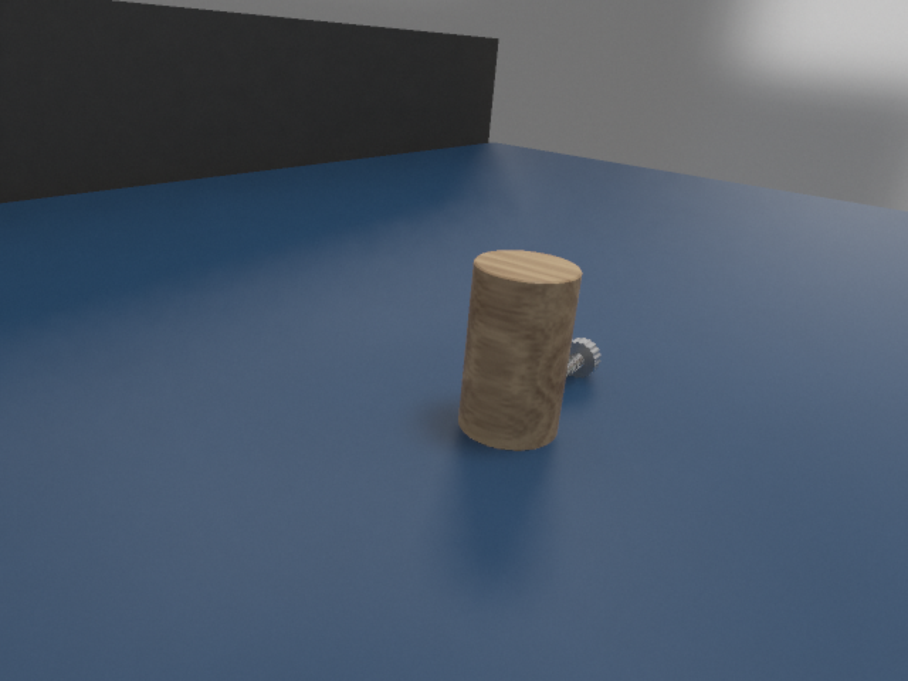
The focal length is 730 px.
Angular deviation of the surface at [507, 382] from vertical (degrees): 0°
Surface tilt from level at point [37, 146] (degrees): 90°
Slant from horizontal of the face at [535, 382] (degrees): 90°
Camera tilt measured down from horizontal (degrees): 22°
